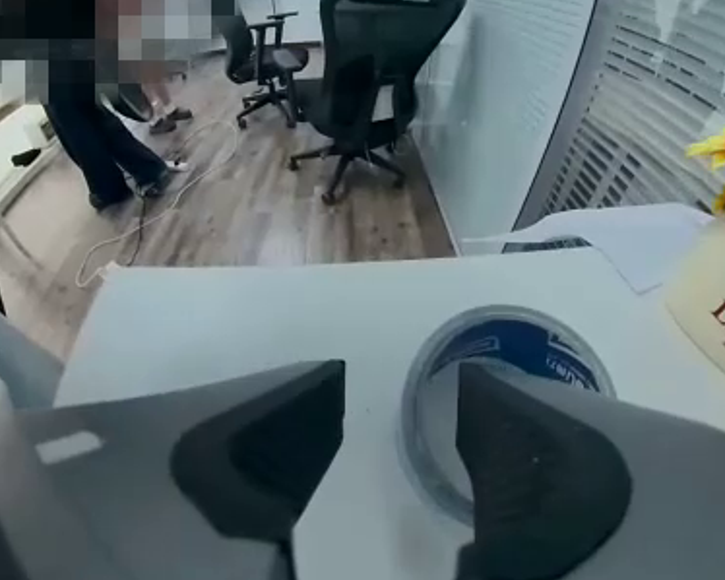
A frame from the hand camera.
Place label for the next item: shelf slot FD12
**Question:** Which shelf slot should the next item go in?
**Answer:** Shelf slot FD12

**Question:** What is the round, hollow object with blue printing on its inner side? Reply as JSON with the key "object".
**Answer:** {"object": "roll of tape"}

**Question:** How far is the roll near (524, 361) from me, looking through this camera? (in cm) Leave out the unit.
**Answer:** 13.2

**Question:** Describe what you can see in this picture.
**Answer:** Two dark gripper fingers reach over a white table towards a roll of tape, with black office chairs, a wooden floor and people's legs in the background.

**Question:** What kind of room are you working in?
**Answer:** You could call it an office, with wheeled chairs on a wood-look floor.

